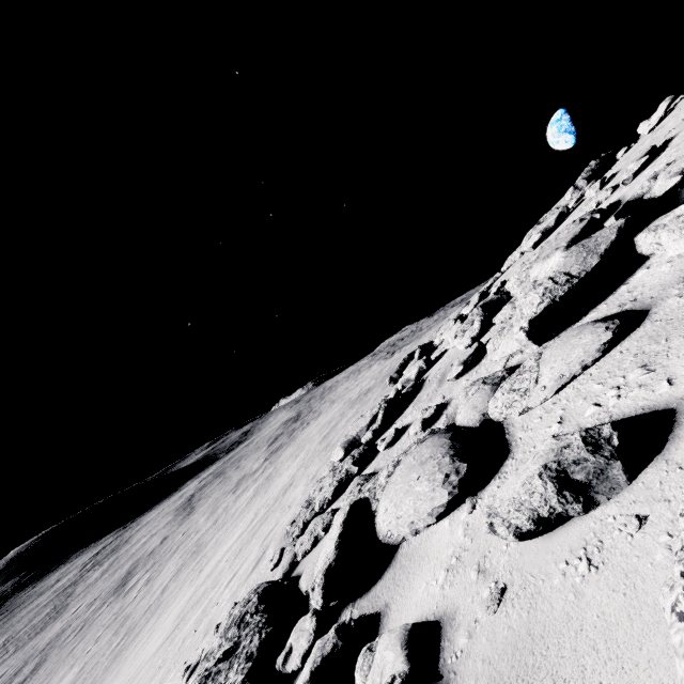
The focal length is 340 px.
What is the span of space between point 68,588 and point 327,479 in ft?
184

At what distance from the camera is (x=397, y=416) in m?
7.14

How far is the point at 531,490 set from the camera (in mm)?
1525

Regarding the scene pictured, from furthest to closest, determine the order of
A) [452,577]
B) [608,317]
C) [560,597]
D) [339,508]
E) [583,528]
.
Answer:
[339,508]
[608,317]
[452,577]
[583,528]
[560,597]

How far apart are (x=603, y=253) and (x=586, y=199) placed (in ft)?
24.2

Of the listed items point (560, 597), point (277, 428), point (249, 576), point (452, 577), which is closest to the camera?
point (560, 597)

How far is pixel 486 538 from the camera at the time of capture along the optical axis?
1854 millimetres

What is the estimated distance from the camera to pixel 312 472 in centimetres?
1212

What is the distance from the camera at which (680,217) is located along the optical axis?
2.35 m

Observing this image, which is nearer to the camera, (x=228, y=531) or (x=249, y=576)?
(x=249, y=576)

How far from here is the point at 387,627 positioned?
2.02m

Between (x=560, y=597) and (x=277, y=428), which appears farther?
(x=277, y=428)

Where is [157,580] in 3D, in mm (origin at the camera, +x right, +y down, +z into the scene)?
(-11876, 15387, 22031)

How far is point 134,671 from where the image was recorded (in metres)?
10.2

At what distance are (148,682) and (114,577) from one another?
34037 mm

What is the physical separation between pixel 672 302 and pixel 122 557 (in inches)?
2073

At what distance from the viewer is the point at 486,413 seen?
9.56 feet

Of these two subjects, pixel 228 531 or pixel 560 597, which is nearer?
pixel 560 597

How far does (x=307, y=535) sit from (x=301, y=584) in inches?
52.7

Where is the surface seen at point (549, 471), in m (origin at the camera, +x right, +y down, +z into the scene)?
(0.92, 0.57, 1.51)

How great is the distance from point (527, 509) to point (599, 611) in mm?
441

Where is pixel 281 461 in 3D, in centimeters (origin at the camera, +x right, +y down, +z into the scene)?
(-472, 931, 2672)

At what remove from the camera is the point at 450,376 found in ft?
16.5
